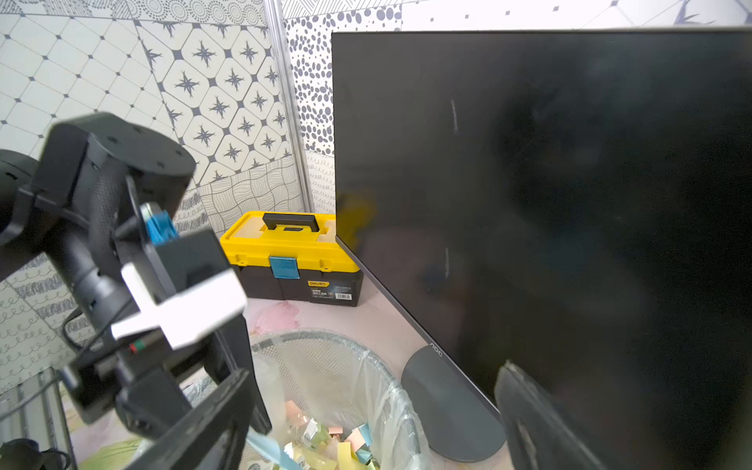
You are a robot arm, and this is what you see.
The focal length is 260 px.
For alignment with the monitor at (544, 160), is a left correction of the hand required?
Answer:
no
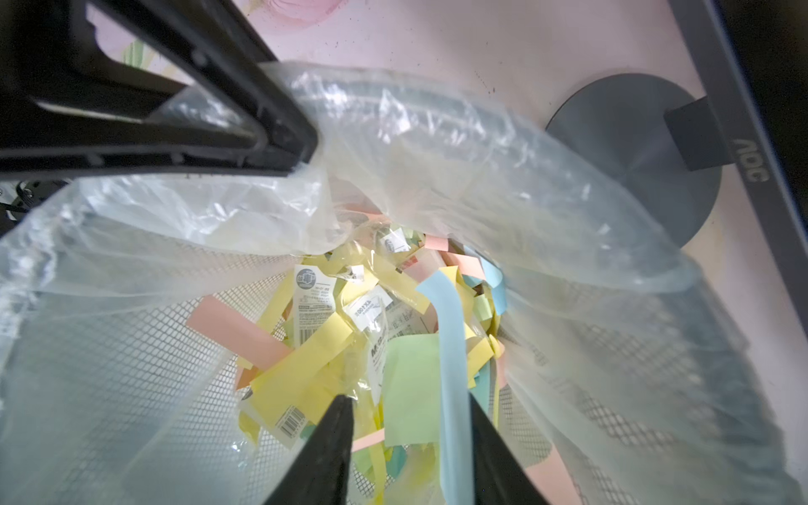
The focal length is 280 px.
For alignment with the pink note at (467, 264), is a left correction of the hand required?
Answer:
no
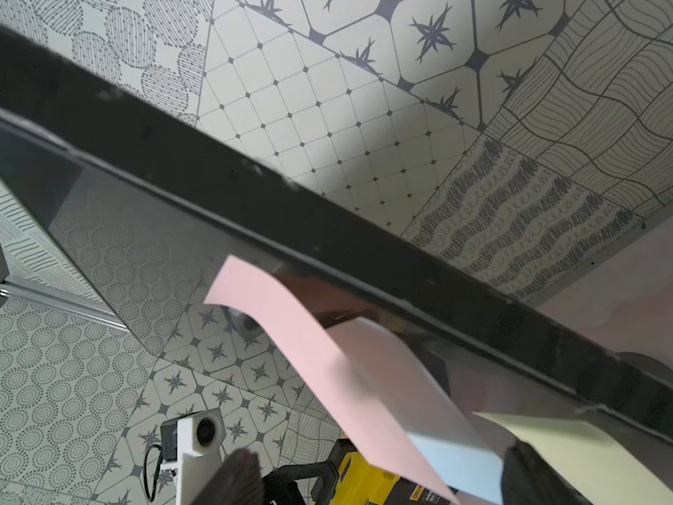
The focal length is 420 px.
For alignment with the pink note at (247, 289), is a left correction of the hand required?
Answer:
yes
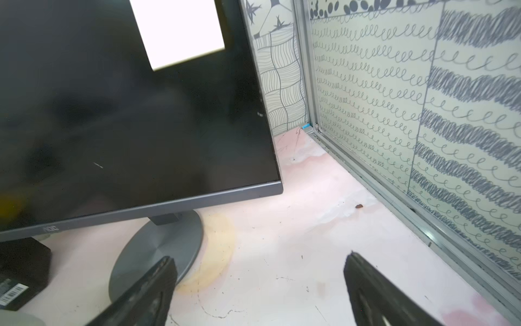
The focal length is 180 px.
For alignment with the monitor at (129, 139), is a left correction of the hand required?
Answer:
yes
